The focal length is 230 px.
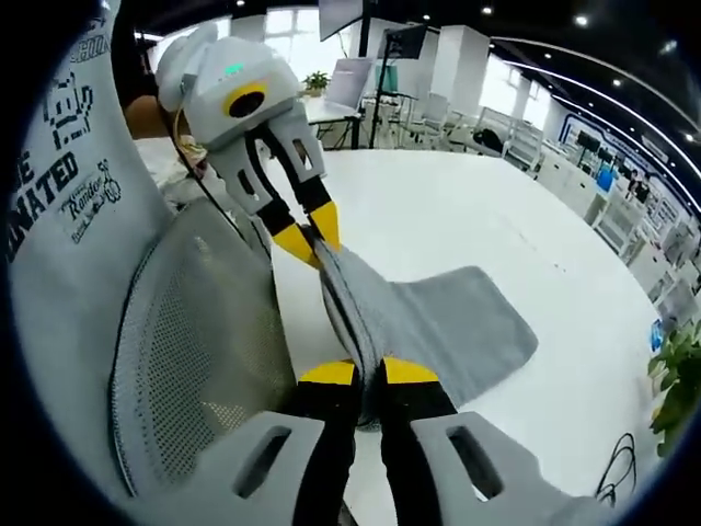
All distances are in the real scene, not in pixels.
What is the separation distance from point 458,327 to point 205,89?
0.364m

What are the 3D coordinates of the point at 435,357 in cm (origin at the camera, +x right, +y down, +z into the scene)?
(9.0, 12.8, 26.1)

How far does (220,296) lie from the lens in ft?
0.725

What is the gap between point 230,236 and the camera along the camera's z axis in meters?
0.286

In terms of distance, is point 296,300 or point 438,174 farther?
point 438,174

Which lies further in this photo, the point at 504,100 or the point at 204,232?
the point at 504,100

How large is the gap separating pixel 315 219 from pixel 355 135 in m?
0.952

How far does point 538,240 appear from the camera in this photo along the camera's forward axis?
0.500 meters

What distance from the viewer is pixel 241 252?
0.298 metres

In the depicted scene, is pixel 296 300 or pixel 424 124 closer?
pixel 296 300

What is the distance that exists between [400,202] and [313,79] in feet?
9.987

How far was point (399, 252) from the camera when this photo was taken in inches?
16.16

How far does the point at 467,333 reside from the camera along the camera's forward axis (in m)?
0.290

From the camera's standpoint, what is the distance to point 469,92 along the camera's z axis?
3325 millimetres

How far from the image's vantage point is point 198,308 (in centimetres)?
18.3

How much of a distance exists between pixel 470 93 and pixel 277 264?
16.024ft

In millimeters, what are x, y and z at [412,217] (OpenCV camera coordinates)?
(106, -83, 496)
